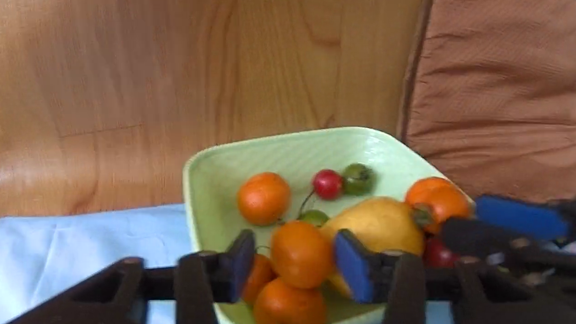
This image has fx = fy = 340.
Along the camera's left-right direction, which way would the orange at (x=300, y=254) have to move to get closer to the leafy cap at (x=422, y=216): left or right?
right
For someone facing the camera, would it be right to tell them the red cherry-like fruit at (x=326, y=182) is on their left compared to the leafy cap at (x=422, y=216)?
no
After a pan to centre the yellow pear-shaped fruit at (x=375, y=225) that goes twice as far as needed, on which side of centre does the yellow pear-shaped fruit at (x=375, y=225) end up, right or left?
left
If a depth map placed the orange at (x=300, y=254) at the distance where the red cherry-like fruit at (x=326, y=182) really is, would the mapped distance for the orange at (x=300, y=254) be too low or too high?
too high
